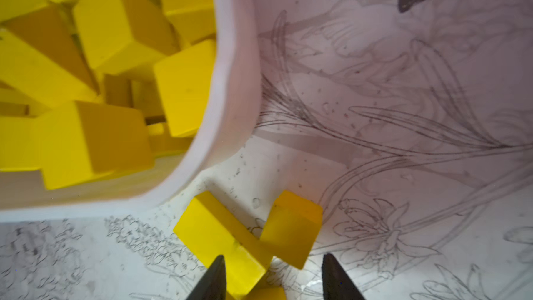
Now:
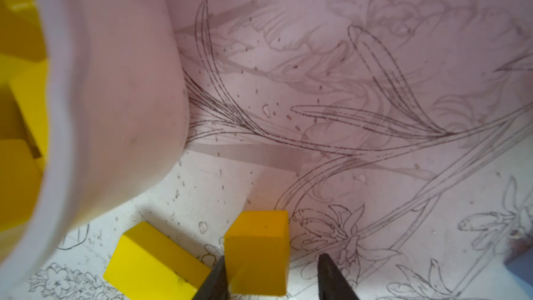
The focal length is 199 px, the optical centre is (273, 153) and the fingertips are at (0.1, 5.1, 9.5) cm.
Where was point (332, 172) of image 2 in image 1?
[381, 169]
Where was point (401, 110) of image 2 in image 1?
[455, 119]
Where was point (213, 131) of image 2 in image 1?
[277, 121]
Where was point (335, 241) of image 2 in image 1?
[376, 232]
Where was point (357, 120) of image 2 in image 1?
[411, 124]
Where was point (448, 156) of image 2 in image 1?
[500, 167]
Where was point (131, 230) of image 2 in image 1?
[199, 196]
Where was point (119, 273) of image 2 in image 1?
[187, 229]
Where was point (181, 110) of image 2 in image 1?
[257, 100]
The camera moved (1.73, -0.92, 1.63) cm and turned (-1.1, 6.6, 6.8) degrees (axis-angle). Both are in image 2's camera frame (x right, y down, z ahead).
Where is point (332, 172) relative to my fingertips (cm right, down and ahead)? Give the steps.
Same point in image 1: (381, 169)
Lens distortion: small
With the camera's turn undone = (381, 169) rotated by (1.1, -6.6, -6.8) degrees = (354, 154)
Disparity in x = 354 − 332 = 22 px
Pixels from centre = 354 − 273 = 81 px
Depth = (focal length × move right − pixels from centre × move ahead) / disparity = (199 × 1.73 − 81 × 1.63) / 22 = (344.27 − 132.03) / 22 = 212.24 / 22 = 9.6 cm
Right of the camera = (x − centre x) × depth / focal length = (332 − 273) × 9.6 / 199 = 2.8 cm
Down from the camera = (y − centre y) × depth / focal length = (172 − 153) × 9.6 / 199 = 0.9 cm
Offset = (right, down, depth) − fingertips = (2.8, 0.9, 9.6) − (0.1, 5.1, 9.5) = (2.7, -4.2, 0.1) cm
Would closing now pinch that exact spot? no
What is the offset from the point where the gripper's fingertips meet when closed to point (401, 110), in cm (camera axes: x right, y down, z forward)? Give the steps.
Same point in image 1: (455, 119)
Lens distortion: small
With the camera's turn undone = (455, 119) rotated by (1.1, -6.6, -6.8) degrees = (413, 100)
Disparity in x = 413 − 401 = 12 px
Pixels from centre = 413 − 273 = 140 px
Depth = (focal length × move right − pixels from centre × move ahead) / disparity = (199 × 1.73 − 140 × 1.63) / 12 = (344.27 − 228.2) / 12 = 116.07 / 12 = 9.7 cm
Right of the camera = (x − centre x) × depth / focal length = (401 − 273) × 9.7 / 199 = 6.2 cm
Down from the camera = (y − centre y) × depth / focal length = (110 − 153) × 9.7 / 199 = -2.1 cm
Offset = (right, down, depth) − fingertips = (6.2, -2.1, 9.7) − (0.1, 5.1, 9.5) = (6.1, -7.2, 0.2) cm
Would closing now pinch that exact spot? no
